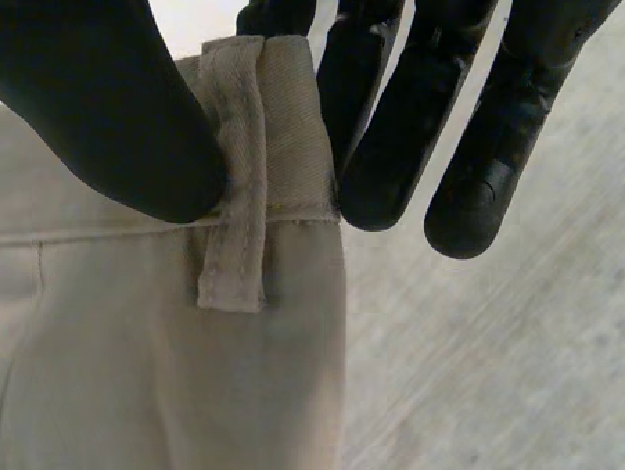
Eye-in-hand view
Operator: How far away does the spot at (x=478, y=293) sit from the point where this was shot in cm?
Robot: About 70.3 centimeters.
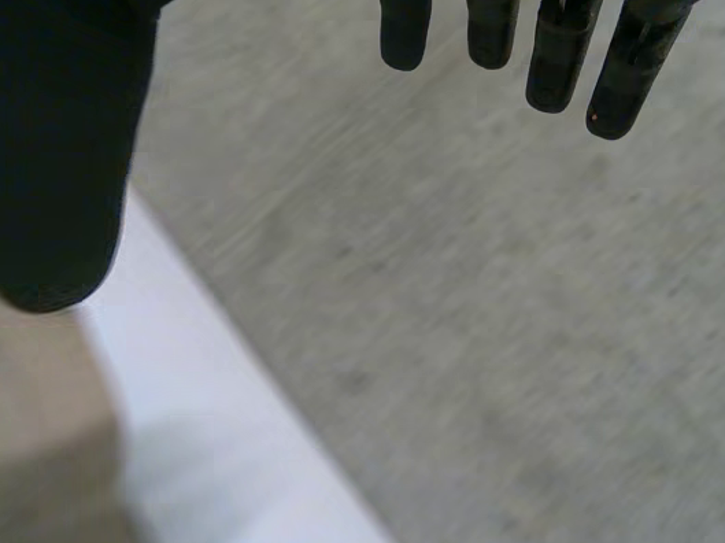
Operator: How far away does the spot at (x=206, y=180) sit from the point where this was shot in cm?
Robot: About 62.4 centimeters.
